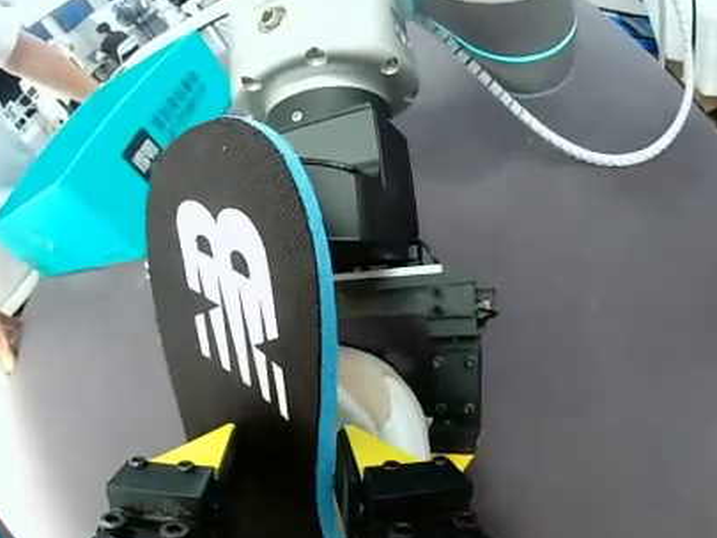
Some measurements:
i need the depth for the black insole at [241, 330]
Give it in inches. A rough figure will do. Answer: Close to 4 inches.
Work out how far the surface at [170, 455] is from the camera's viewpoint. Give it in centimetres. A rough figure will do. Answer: Depth: 8 centimetres.
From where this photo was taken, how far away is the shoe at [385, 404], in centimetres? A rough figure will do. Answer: Its depth is about 13 centimetres.
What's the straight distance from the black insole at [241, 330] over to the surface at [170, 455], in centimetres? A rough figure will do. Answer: Estimated: 4 centimetres.
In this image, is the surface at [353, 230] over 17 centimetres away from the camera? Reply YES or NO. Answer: NO
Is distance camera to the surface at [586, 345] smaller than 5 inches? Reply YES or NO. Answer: NO
